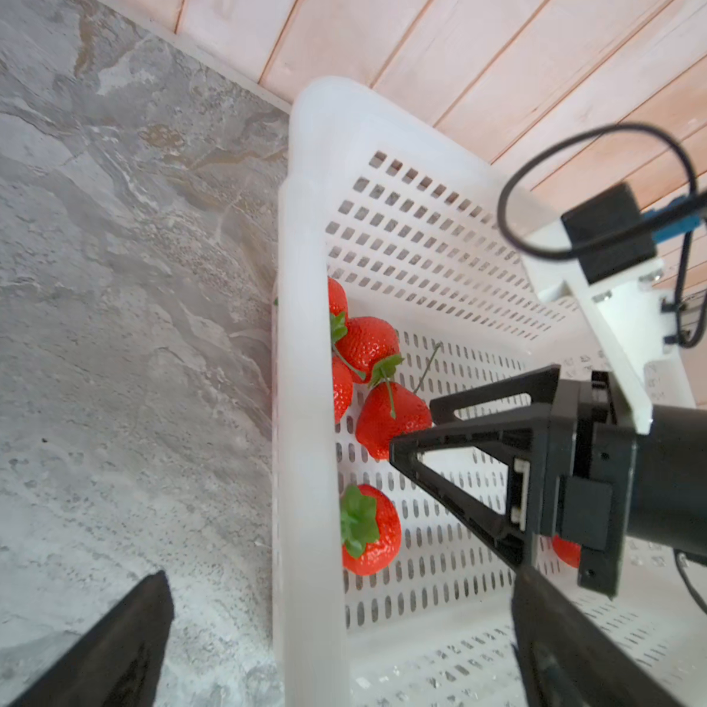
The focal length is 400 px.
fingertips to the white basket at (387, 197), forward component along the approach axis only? 16 cm forward.
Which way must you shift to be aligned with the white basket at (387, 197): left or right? The white basket at (387, 197)? right.
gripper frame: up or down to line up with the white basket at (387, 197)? The gripper should go up.
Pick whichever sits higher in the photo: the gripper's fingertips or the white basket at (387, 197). The white basket at (387, 197) is higher in the photo.
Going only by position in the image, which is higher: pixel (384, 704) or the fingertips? The fingertips are higher in the image.
